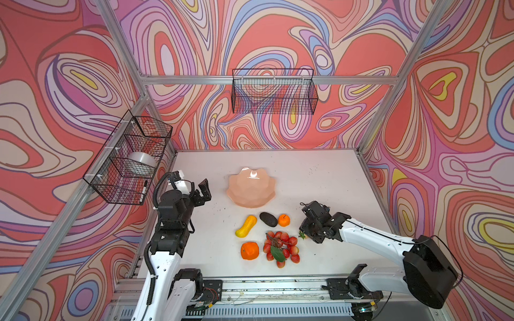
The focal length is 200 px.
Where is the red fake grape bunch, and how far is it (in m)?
(279, 246), 0.822 m
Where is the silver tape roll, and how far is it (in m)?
(143, 156), 0.761 m
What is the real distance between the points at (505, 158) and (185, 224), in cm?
91.4
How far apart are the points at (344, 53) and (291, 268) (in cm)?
95.1
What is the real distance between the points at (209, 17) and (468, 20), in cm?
88.6
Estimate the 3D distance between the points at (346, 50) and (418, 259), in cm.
83.6
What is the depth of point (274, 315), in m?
0.70
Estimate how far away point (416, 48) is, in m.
0.82
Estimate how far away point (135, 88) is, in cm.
90.8
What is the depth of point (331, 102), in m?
1.04
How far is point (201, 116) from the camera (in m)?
1.10
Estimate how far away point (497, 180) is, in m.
0.55
